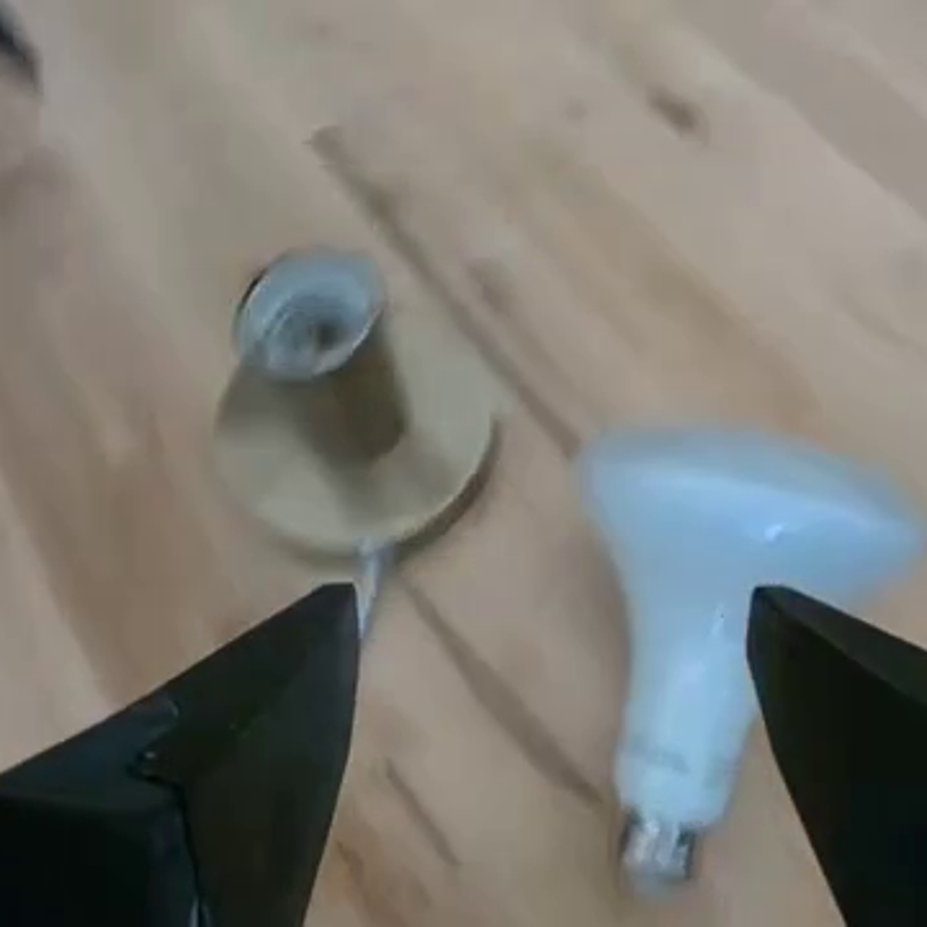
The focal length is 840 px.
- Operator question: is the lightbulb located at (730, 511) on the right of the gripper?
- yep
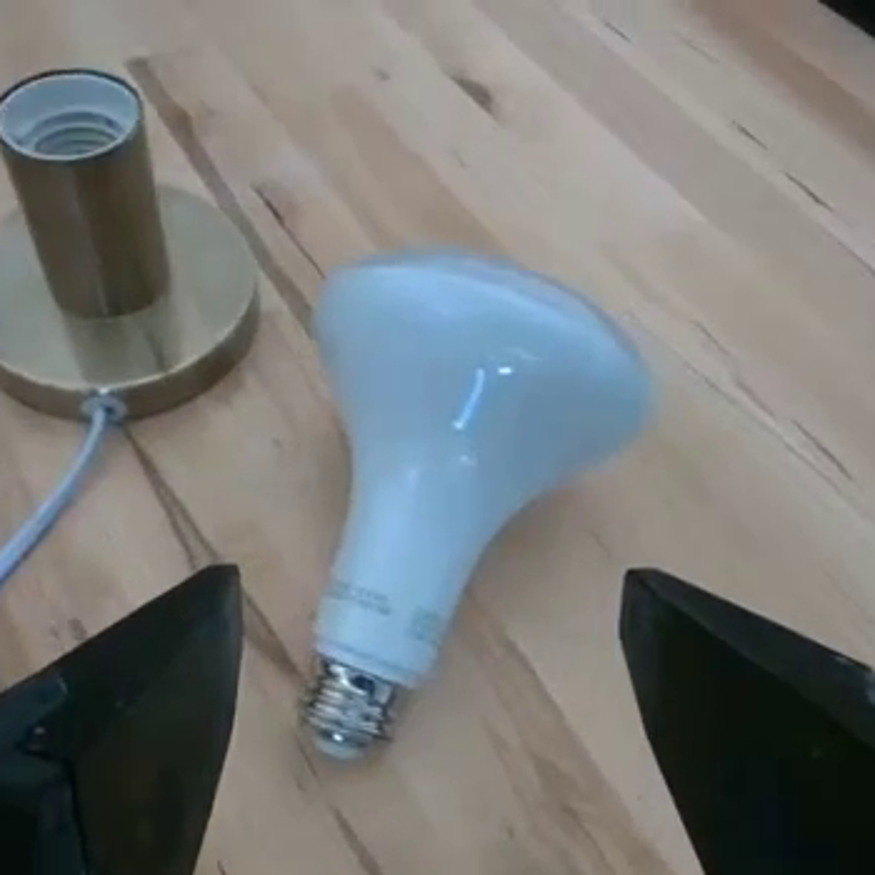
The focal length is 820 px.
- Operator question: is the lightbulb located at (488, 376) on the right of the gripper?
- yep
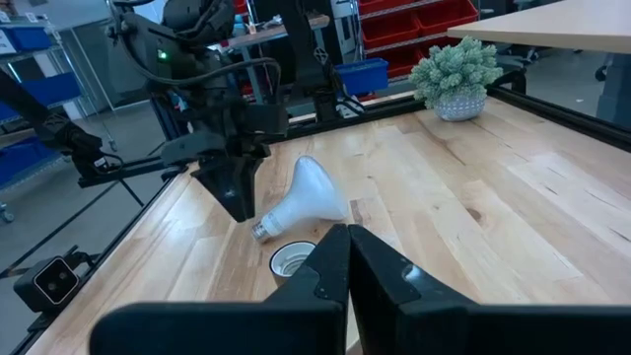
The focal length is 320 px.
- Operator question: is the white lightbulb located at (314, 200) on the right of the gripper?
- nope
